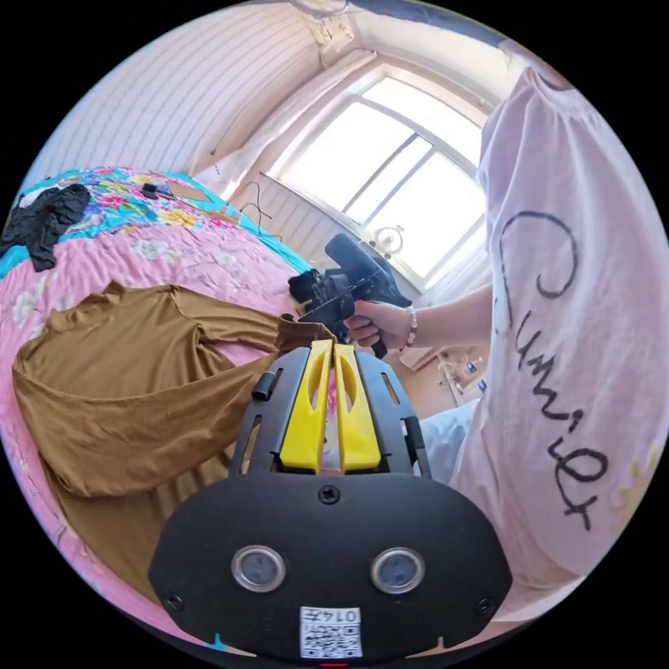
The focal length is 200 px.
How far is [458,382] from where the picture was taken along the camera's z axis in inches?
50.48

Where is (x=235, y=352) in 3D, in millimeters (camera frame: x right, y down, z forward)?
(-239, 26, 428)

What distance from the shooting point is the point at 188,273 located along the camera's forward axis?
18.76 inches

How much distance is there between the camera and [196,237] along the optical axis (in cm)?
62.6

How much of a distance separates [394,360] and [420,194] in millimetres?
1663

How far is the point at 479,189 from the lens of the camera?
1.247m

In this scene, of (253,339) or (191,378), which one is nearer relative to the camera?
(191,378)

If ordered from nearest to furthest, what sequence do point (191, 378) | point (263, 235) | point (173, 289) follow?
point (191, 378), point (173, 289), point (263, 235)

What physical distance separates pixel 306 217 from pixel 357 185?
600 millimetres

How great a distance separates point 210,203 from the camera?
0.967 m

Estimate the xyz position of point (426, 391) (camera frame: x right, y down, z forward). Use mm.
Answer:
(768, 422, 1530)

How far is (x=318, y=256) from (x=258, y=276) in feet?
3.697

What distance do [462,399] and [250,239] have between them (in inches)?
65.74

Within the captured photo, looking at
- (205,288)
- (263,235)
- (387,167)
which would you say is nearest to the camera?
(205,288)

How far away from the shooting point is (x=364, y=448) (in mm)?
64

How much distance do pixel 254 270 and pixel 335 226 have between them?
1.185 meters

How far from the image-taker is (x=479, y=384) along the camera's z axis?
3.567 ft

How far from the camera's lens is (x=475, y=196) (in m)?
1.302

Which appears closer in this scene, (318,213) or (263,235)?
(263,235)

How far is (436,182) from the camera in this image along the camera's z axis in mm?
1341

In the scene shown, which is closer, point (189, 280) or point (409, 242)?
point (189, 280)

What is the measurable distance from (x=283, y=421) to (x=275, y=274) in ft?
2.945

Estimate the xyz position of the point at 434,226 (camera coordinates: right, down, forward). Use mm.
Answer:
(926, -1077, 1529)
